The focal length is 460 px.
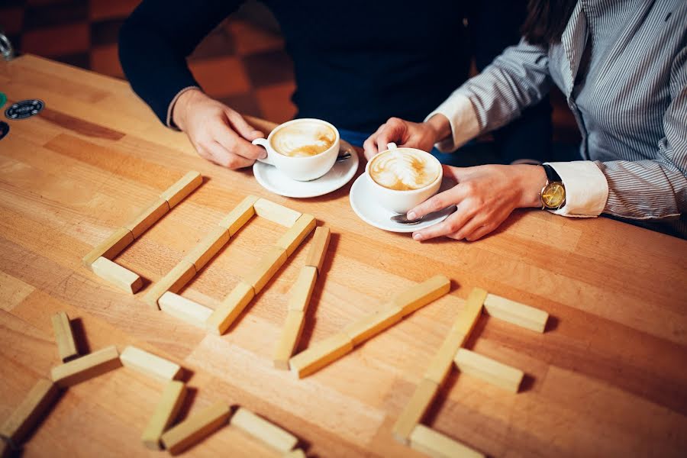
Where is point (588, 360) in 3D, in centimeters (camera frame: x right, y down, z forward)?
(41, 22, 77)

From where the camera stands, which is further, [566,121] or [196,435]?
[566,121]

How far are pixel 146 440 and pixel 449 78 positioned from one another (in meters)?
1.38

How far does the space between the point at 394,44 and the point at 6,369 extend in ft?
4.12

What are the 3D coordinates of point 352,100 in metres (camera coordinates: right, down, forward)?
(0.03, -0.42, 1.51)

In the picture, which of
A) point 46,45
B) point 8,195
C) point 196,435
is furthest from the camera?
point 46,45

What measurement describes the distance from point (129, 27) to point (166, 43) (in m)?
0.13

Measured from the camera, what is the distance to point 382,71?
4.76 feet

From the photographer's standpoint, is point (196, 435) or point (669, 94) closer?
point (196, 435)

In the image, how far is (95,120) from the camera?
1.32 m

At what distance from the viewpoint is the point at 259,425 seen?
2.25 ft

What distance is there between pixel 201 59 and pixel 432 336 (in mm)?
3396

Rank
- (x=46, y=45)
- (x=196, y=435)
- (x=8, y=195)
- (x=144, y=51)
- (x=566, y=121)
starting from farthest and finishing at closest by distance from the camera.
1. (x=46, y=45)
2. (x=566, y=121)
3. (x=144, y=51)
4. (x=8, y=195)
5. (x=196, y=435)

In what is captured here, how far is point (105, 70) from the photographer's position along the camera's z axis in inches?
134

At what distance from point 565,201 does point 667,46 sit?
1.38ft

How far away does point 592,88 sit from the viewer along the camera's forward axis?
1170 mm

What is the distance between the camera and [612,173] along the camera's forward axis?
1.00 metres

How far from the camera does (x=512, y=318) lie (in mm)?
824

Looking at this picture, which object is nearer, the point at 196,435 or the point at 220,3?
the point at 196,435

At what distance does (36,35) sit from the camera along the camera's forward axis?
3812mm

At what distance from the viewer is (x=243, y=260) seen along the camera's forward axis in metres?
0.96

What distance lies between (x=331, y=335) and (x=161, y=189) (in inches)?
22.9

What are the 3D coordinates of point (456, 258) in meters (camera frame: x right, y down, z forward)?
(0.23, 0.06, 0.94)
